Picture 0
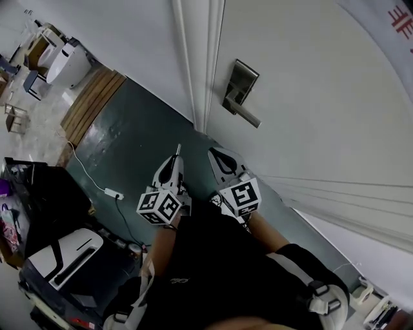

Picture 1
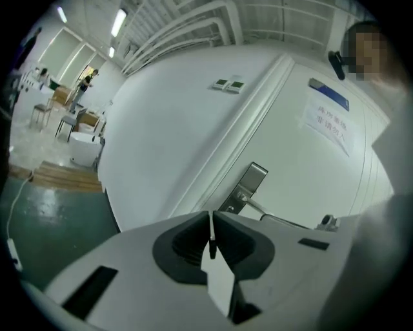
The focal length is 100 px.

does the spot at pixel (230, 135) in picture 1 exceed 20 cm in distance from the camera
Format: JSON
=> {"result": true}
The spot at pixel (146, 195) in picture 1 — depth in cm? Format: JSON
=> {"result_cm": 52.6}
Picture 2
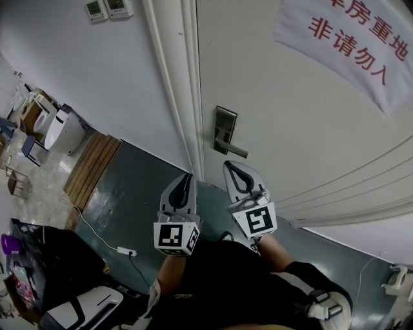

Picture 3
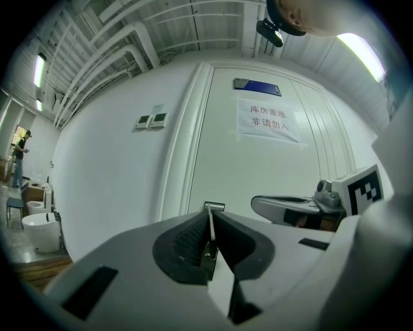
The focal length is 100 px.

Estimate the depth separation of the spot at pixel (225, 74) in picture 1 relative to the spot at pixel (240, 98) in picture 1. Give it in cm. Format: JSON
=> {"result_cm": 9.2}
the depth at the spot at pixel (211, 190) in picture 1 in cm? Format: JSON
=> {"result_cm": 38.4}
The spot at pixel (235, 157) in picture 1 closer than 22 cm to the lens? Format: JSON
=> {"result": false}
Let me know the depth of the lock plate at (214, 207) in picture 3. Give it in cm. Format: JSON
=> {"result_cm": 31.3}
